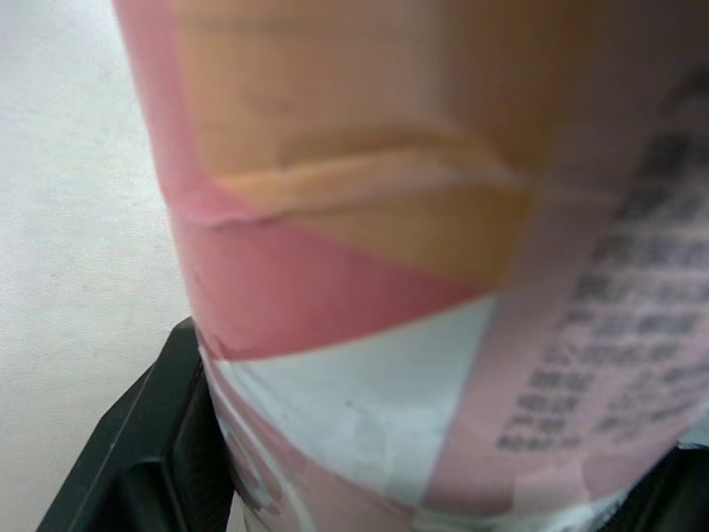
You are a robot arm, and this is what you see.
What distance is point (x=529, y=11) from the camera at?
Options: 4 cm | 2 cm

4 cm

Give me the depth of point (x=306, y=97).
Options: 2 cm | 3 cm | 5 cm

5 cm

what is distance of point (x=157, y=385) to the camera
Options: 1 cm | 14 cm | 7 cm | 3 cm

7 cm

